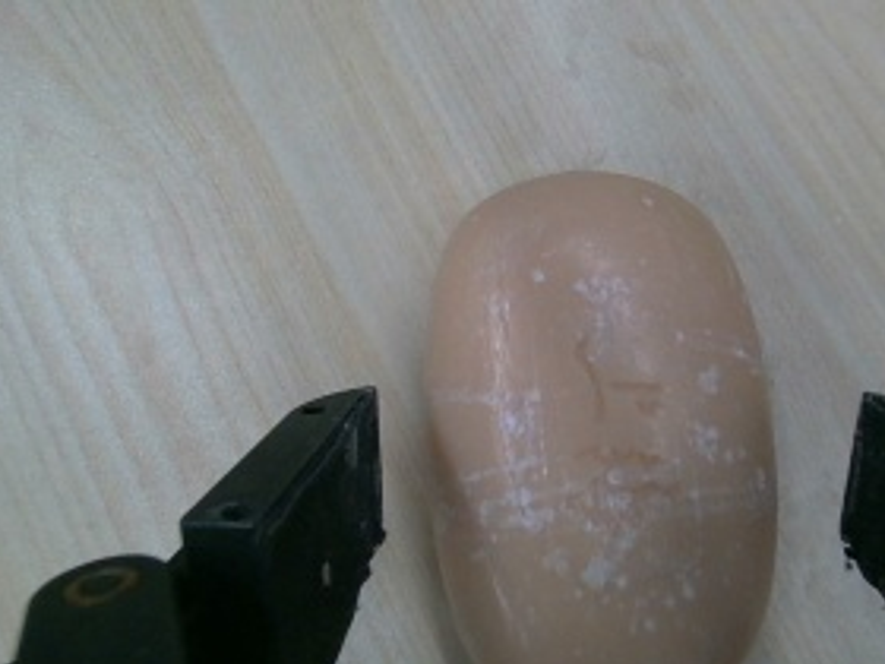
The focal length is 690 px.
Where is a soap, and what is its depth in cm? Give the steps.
Location: (598, 390)
Edges: (436, 456), (770, 433)
Span in pixels = sqrt((770 - 436)^2 + (456 - 433)^2) = 335 px
Actual span ≈ 5.5 cm
Distance = focal length * actual span / span in pixels = 690 * 5.5 / 335 = 11.3 cm
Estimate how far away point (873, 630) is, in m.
0.135
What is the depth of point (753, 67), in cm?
14.5
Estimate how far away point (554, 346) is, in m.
0.108
